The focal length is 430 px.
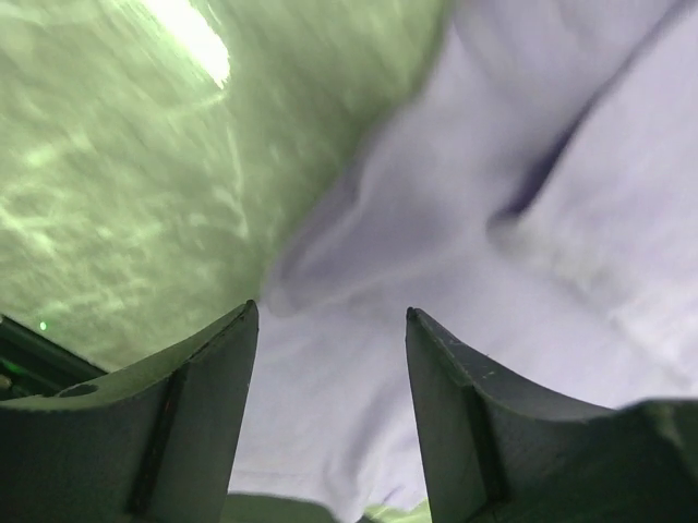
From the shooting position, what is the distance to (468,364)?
92 mm

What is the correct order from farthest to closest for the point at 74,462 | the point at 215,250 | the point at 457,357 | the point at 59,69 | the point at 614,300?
1. the point at 614,300
2. the point at 215,250
3. the point at 59,69
4. the point at 457,357
5. the point at 74,462

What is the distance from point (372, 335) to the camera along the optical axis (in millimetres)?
222

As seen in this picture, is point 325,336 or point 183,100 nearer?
point 183,100

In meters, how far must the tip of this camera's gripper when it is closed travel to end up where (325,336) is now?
0.074

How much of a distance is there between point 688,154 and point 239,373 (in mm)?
192

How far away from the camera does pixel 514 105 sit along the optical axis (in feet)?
0.514

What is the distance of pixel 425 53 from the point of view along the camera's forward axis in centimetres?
14.6

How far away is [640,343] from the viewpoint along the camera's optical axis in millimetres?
235

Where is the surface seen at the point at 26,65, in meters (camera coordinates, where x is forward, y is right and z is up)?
(0.140, -0.106, 0.066)

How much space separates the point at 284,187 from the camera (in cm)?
17.1

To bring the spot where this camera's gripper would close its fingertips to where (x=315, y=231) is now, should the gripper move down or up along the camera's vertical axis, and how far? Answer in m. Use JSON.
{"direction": "up", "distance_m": 0.032}

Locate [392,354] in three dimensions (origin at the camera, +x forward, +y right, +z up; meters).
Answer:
(0.231, 0.024, -0.049)

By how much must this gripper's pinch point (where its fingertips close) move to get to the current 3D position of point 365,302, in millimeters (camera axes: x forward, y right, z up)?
(60, 15, -1)

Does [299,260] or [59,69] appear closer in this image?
[59,69]

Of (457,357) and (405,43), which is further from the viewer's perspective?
(405,43)

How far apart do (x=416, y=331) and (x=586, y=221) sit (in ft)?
0.366

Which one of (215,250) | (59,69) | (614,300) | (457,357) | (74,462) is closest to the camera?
(74,462)

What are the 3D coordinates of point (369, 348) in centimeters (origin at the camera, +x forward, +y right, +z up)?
(22.8, 1.2, -4.5)

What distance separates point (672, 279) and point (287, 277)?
187mm

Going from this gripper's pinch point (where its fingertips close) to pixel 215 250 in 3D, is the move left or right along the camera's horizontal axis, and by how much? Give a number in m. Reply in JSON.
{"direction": "left", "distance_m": 0.052}

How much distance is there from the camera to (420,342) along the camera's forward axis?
12.0 centimetres

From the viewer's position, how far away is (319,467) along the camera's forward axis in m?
0.292

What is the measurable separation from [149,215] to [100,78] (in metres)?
0.053

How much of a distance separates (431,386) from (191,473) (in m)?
0.057

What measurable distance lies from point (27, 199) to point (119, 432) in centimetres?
15.0

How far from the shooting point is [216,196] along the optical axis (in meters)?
0.171
